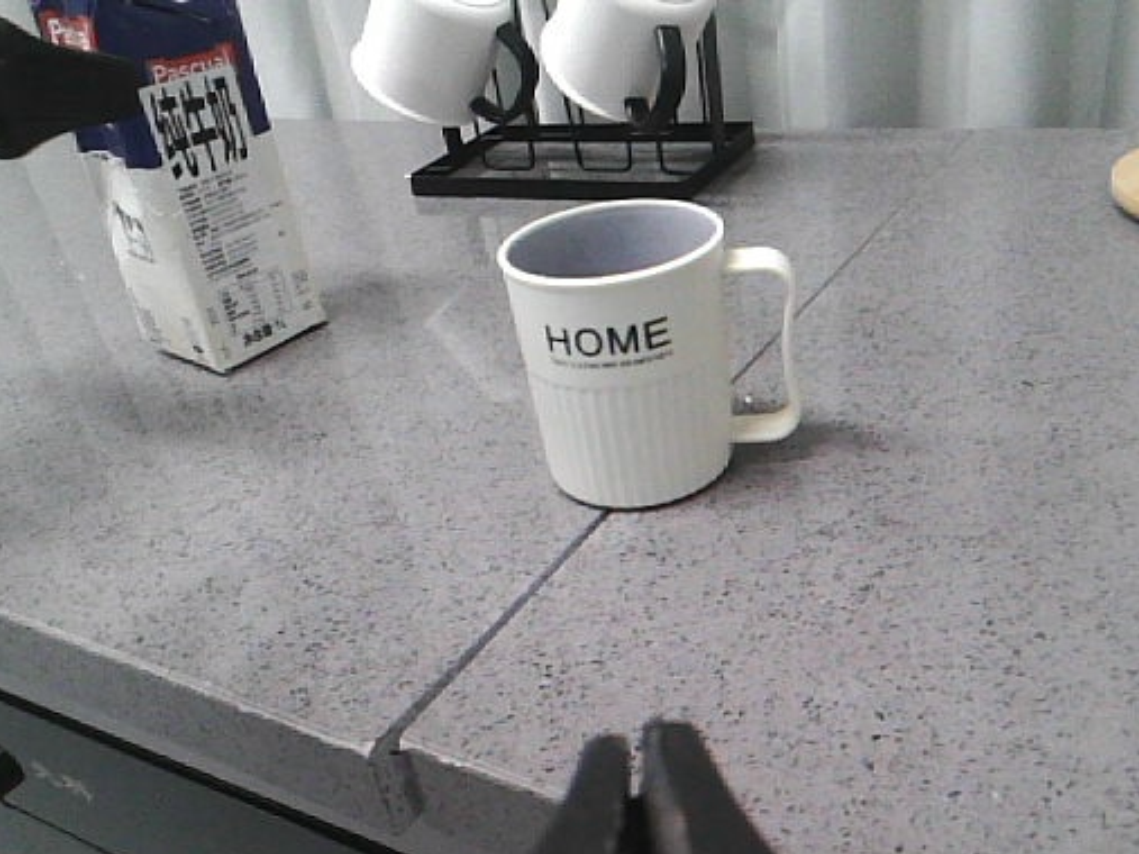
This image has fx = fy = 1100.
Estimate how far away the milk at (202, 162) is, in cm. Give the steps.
Physical size ≈ 8.5 cm
Edge pixels: (105, 196), (273, 139)
Size in pixels = sqrt((273 - 105)^2 + (196 - 139)^2) = 177 px
Distance from the camera = focal length * physical size / size in pixels = 1100 * 8.5 / 177 = 52.8 cm
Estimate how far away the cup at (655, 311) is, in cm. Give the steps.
Physical size ≈ 11.5 cm
Edge pixels: (627, 200), (701, 492)
Size in pixels = sqrt((701 - 627)^2 + (492 - 200)^2) = 301 px
Distance from the camera = focal length * physical size / size in pixels = 1100 * 11.5 / 301 = 42.0 cm
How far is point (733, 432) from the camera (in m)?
0.44
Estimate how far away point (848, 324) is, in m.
0.54
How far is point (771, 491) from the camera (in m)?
0.42
